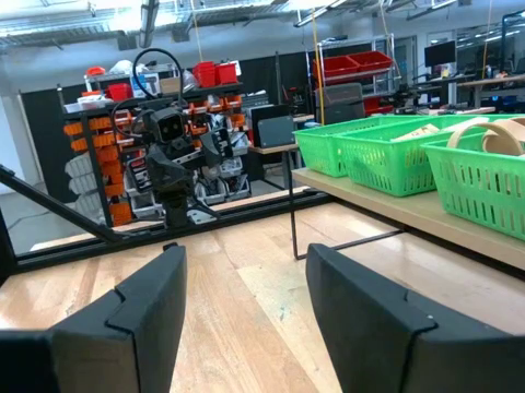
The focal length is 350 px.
How far should I advance the hand so its fingertips are level with the basket seen at (498, 189) (inches)? Round it. Just the number.
Answer:
5
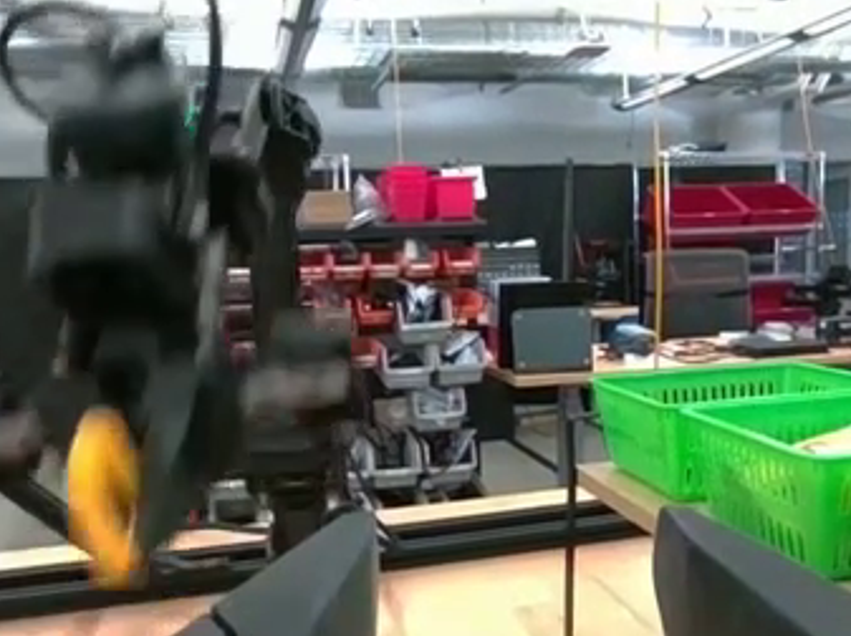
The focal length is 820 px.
How far should I advance the hand so its fingertips are level with the basket seen at (804, 500) (inches)? Round it. Just the number.
Answer:
8
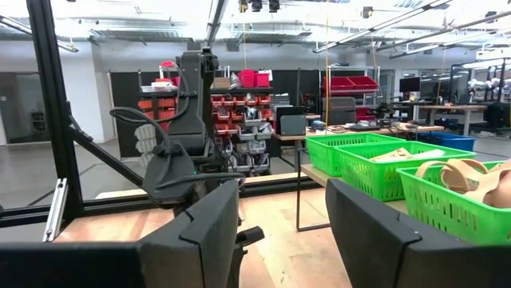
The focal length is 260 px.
How far should I advance the hand so its fingertips are level with the basket seen at (371, 176) (inches)? Round it. Just the number.
Answer:
8
